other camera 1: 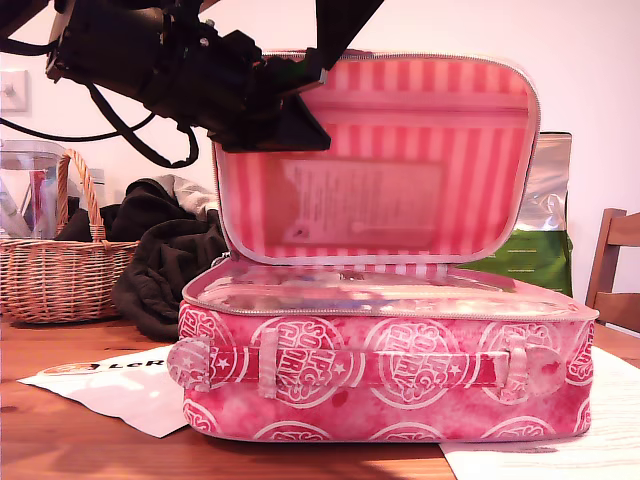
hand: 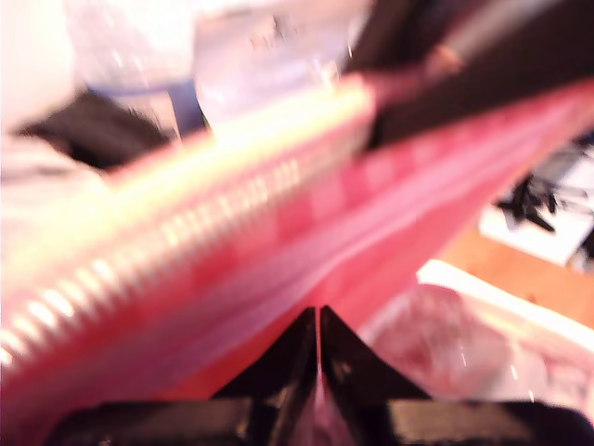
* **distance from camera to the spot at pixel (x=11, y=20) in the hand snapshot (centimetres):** 44.5
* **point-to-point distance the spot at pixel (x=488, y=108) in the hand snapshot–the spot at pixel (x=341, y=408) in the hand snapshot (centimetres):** 6.7
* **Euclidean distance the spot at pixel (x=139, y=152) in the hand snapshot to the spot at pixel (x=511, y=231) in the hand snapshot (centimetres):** 93.7
